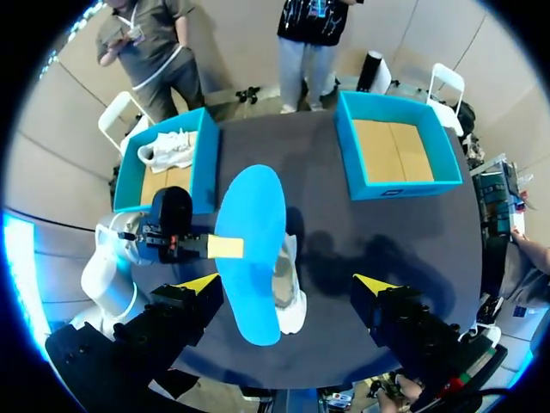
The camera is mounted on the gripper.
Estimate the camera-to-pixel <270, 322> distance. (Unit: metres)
0.2 m.
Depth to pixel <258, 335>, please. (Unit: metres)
0.2 m.
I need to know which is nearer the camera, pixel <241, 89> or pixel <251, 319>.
Pixel <251, 319>.
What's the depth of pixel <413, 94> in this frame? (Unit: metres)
1.5 m.
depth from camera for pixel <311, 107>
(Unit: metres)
1.4 m.
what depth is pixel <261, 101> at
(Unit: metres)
1.5 m.
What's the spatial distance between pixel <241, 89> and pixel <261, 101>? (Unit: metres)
0.3 m.
